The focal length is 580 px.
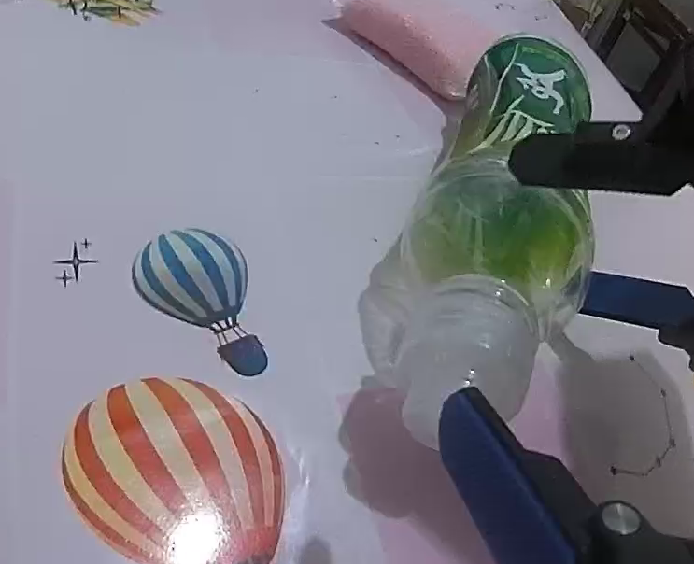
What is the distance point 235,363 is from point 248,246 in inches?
1.98

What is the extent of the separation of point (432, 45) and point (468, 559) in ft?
0.875

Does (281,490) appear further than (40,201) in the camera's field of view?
No

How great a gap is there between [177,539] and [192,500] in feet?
0.040

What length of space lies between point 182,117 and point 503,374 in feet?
0.589

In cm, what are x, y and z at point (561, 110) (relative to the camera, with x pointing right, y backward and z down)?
(9.6, -22.9, -7.0)

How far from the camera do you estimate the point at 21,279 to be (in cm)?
16.7

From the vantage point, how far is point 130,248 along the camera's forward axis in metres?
0.191

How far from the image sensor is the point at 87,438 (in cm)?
14.7

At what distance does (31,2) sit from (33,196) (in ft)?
0.537

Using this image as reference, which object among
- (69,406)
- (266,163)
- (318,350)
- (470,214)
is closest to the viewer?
(69,406)

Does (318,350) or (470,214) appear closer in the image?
(470,214)

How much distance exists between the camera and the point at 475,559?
0.557 ft

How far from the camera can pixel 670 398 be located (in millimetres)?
251

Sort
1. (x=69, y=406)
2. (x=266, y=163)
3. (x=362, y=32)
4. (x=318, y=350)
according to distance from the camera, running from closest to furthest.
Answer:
(x=69, y=406) < (x=318, y=350) < (x=266, y=163) < (x=362, y=32)

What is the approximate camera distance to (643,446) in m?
0.225

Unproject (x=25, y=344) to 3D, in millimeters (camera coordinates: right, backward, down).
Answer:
(-96, -155, 21)

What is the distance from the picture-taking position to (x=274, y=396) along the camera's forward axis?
0.584ft

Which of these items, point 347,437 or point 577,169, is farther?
point 347,437

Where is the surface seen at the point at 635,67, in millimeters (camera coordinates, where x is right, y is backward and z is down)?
(968, -1599, -640)

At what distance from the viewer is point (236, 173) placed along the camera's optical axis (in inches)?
9.18

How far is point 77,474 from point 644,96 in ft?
5.226

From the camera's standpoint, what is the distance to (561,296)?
0.171 meters
